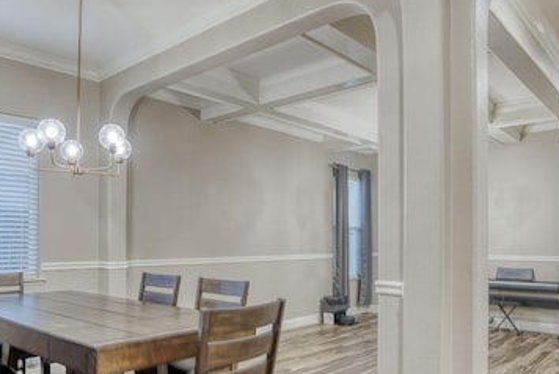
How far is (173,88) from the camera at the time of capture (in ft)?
14.6

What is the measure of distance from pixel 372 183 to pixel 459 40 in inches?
232

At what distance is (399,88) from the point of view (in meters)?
2.41

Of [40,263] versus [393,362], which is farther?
[40,263]

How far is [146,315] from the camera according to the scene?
2.41 m

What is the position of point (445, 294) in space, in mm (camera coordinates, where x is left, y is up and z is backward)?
(-717, -473, -2135)

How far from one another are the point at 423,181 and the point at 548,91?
8.96 ft

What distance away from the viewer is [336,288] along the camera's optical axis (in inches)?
278

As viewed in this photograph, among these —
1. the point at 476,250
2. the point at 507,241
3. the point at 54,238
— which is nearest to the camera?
the point at 476,250

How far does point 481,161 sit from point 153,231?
3.42m

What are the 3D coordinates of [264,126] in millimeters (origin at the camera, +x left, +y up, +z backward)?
(198, 736, -6273)

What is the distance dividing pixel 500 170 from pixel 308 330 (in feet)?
10.9

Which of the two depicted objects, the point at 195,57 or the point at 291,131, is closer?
the point at 195,57

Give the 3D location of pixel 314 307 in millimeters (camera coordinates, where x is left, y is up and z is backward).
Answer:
(-489, -1693, -6760)

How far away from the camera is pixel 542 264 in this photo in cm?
627

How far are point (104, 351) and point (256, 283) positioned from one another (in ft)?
14.2

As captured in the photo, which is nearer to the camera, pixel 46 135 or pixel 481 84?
pixel 481 84

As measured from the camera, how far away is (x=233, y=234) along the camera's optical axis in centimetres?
576

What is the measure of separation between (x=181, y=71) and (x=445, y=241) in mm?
2392

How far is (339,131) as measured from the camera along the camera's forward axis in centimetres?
640

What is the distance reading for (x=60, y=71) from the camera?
167 inches

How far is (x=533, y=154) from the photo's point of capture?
653 centimetres

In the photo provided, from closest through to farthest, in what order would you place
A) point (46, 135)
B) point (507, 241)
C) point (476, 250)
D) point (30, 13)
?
1. point (476, 250)
2. point (46, 135)
3. point (30, 13)
4. point (507, 241)
